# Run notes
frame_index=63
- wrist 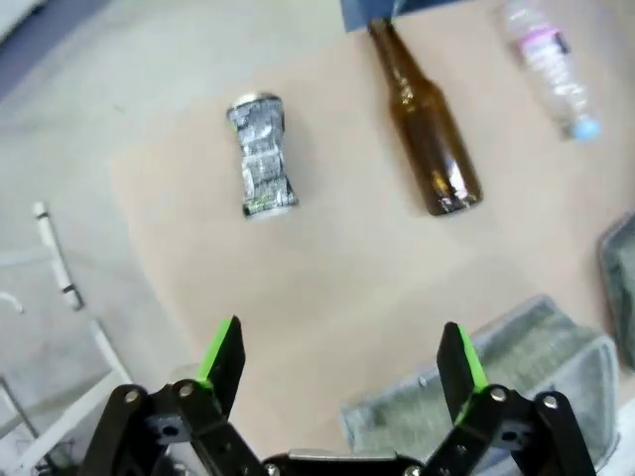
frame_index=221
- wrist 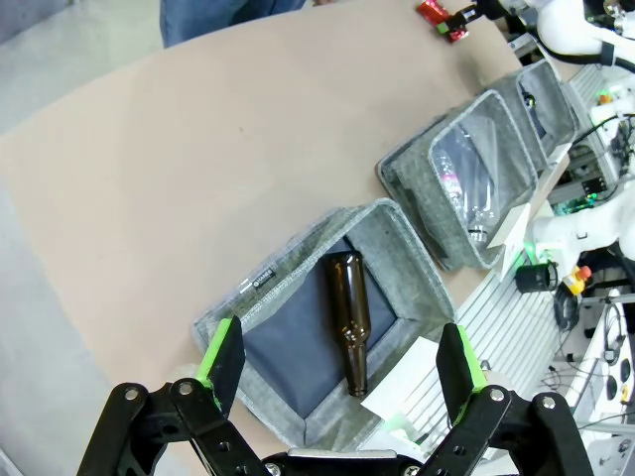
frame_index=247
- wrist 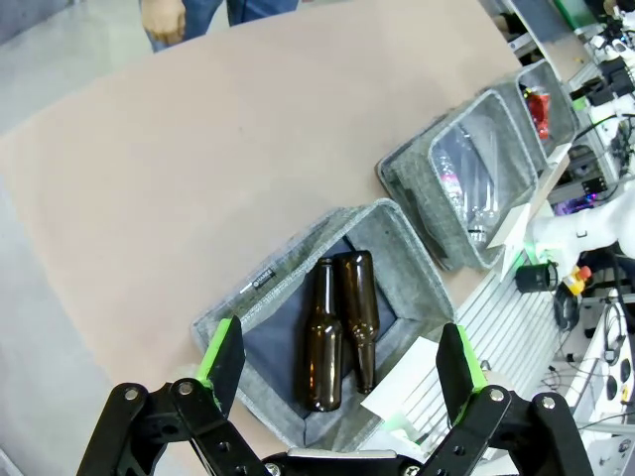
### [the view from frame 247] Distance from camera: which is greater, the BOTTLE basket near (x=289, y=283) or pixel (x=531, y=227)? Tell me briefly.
Farther: pixel (x=531, y=227)

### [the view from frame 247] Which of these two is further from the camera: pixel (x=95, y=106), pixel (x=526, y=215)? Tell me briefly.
Pixel (x=526, y=215), I'd say.

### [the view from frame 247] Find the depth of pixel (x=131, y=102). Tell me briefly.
41.9 centimetres, roughly.

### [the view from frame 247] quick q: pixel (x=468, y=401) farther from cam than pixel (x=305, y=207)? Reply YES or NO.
NO

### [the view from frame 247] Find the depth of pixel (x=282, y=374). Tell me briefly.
Looks like 45.3 centimetres.

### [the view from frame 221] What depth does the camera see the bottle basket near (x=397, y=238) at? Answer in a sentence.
It's 47.3 centimetres away.

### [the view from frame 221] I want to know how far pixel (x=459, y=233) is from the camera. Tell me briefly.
Around 50.7 centimetres.

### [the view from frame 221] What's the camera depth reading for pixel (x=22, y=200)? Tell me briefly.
34.5 centimetres or so.

